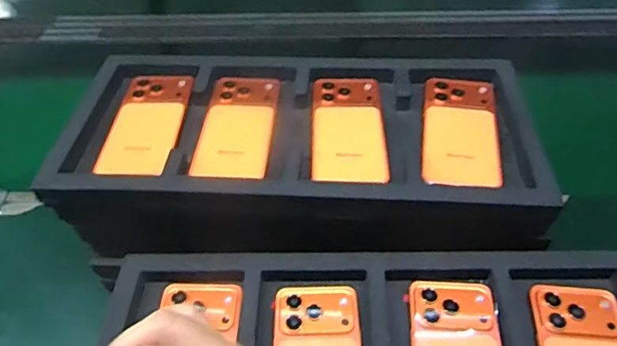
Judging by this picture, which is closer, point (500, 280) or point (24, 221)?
point (500, 280)

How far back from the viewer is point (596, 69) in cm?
199.6

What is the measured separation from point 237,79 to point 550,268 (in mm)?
388

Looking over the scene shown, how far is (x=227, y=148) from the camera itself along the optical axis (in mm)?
510

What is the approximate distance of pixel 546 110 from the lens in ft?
7.067

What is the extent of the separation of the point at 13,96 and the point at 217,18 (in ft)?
1.434

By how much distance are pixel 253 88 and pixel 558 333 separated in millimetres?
398

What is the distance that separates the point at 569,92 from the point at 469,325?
1.968 m

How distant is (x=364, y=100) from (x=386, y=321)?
24.4cm

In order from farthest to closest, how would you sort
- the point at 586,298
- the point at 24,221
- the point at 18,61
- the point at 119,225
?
1. the point at 18,61
2. the point at 24,221
3. the point at 119,225
4. the point at 586,298

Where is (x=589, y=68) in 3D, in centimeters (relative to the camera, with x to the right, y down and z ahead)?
(114.4, -42.6, 201.4)

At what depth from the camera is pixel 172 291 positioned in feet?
1.536

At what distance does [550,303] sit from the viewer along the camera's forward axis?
451 mm

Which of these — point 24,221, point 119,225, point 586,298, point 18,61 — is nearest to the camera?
point 586,298

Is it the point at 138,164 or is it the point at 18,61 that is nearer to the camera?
the point at 138,164

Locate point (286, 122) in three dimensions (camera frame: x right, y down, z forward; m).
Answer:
(-0.024, -0.054, 0.536)

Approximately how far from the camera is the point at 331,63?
590mm

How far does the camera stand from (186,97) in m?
0.572

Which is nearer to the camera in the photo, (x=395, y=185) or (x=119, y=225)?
(x=395, y=185)

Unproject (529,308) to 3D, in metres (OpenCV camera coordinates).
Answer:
(0.202, 0.124, 0.453)

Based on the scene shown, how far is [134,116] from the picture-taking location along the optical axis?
0.548 m

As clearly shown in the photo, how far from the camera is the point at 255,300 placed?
0.458 meters

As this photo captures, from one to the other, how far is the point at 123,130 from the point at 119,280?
161mm
